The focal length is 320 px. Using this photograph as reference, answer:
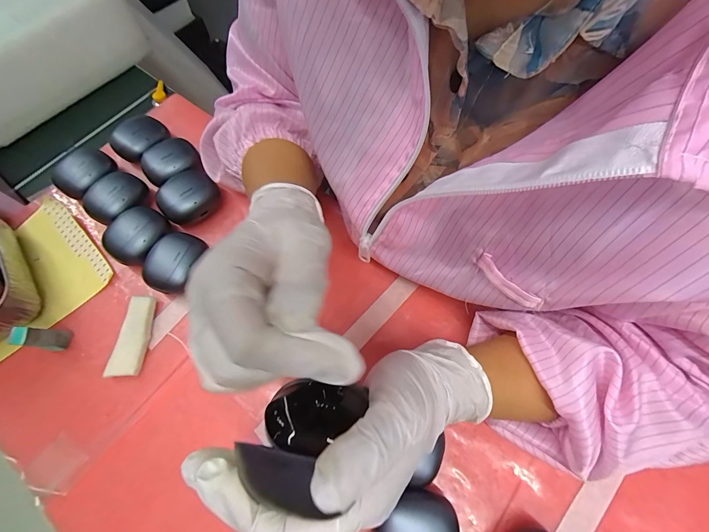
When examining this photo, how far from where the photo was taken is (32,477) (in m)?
0.242

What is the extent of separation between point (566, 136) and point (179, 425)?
31.6cm

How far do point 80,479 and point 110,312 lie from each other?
0.434 ft

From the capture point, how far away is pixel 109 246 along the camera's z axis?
30.2 cm

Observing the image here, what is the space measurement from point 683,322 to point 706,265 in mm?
75

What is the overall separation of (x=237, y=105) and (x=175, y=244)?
0.467 ft

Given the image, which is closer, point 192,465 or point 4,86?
point 192,465

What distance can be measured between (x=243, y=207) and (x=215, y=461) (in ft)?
0.818

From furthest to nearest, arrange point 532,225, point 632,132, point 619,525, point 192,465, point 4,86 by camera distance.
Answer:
point 4,86, point 619,525, point 532,225, point 192,465, point 632,132

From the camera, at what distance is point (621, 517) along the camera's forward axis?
0.744 ft

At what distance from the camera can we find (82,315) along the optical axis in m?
0.295

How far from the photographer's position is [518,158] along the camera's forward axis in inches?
5.70

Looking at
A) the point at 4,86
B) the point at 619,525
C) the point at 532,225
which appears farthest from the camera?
the point at 4,86

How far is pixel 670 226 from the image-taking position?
0.130 meters

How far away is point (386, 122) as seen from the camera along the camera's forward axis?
0.703ft

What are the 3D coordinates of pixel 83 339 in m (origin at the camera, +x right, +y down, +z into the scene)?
(-0.245, 0.066, 0.288)

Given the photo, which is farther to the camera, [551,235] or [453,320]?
[453,320]

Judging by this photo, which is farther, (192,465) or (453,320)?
(453,320)

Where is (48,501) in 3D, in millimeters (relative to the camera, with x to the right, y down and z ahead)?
(-228, 175, 237)

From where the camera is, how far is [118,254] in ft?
0.981

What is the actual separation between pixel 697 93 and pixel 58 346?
415 mm

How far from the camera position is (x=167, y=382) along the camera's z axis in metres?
0.269

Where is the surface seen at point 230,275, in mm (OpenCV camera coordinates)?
(-53, 4, 137)
